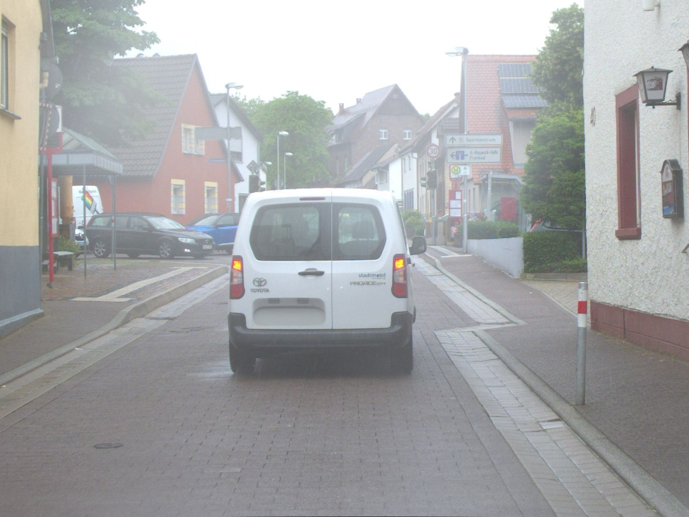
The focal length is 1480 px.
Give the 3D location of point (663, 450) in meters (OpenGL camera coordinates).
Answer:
(2.01, -1.20, -9.30)

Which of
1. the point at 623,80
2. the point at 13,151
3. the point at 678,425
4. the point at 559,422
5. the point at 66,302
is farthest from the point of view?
the point at 66,302

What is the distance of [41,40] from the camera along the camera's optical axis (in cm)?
2009

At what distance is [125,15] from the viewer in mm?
36108

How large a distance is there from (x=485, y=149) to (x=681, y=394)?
110ft

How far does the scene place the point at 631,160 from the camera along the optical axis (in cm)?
1650

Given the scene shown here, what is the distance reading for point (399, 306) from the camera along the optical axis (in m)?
13.5

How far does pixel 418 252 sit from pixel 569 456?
463cm

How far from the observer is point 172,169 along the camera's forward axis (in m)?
58.8

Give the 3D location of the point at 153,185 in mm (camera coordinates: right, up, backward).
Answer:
(-7560, 2889, -58383)

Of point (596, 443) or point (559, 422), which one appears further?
point (559, 422)

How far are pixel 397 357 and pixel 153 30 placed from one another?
25196mm

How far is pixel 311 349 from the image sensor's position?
44.4 ft

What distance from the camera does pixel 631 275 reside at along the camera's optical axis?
16.5 metres

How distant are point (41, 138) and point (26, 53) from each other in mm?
1615

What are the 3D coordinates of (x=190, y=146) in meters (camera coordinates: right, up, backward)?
(-6.28, 4.54, -60.40)

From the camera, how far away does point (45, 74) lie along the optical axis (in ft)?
67.3

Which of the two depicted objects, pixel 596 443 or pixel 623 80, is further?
pixel 623 80

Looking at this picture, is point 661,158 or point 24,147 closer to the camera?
point 661,158

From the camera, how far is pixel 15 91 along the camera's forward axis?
18702 mm

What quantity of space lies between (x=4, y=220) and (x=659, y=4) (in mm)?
8161

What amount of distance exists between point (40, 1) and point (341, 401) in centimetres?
976

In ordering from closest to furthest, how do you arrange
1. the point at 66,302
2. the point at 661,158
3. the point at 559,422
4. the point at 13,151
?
the point at 559,422 → the point at 661,158 → the point at 13,151 → the point at 66,302
